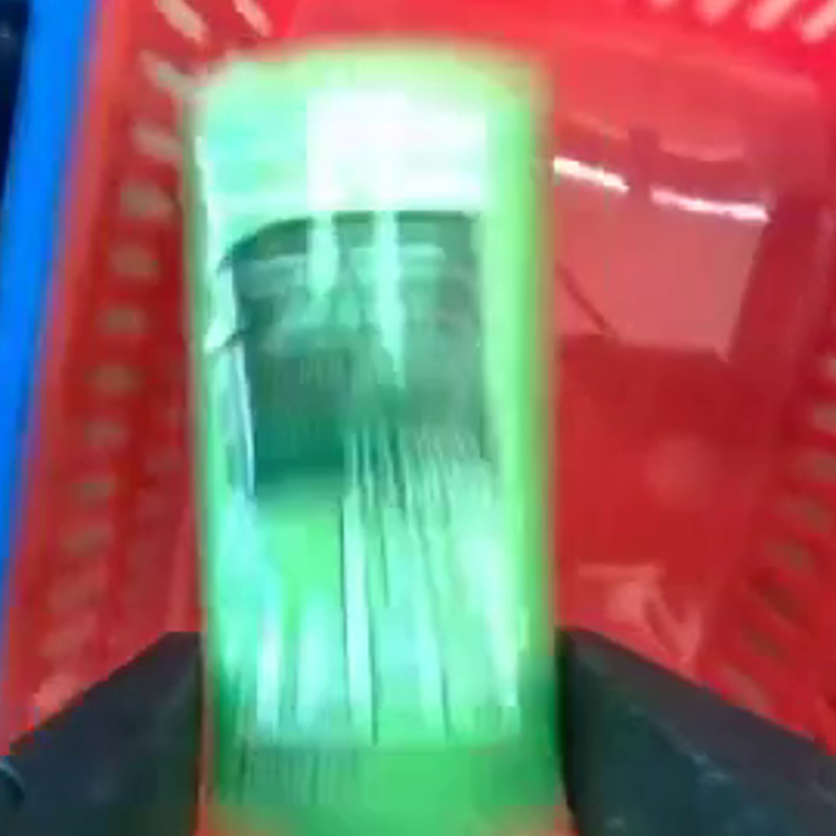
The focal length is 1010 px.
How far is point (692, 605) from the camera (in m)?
0.169
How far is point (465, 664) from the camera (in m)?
0.091
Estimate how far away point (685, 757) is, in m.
0.076
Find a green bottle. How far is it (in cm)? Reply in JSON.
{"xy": [363, 143], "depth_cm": 8.9}
